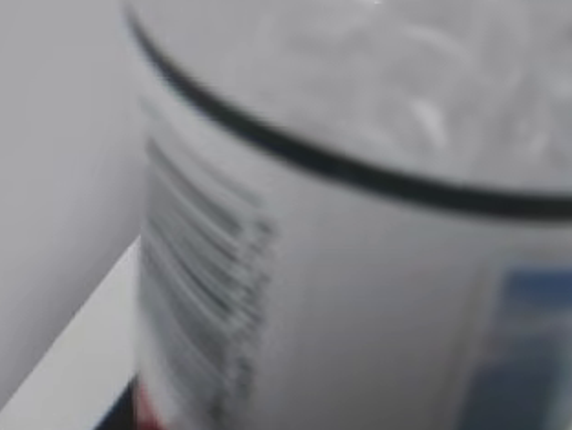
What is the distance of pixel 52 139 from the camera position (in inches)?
13.23

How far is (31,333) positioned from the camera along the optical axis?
360mm

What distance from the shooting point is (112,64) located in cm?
34.3

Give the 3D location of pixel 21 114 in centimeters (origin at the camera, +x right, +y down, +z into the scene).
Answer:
(-9.5, -3.6, 32.3)

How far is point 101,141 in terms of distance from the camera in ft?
1.157

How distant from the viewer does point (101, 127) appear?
35.0cm

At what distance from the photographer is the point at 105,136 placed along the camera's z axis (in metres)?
0.352

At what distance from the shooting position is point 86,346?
1.120ft

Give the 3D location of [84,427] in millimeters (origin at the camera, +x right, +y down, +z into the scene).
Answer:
(-71, 75, 322)

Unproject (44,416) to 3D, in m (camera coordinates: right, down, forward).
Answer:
(-0.088, 0.074, 0.334)

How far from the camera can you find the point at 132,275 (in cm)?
34.9

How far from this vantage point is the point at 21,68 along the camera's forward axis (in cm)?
31.6
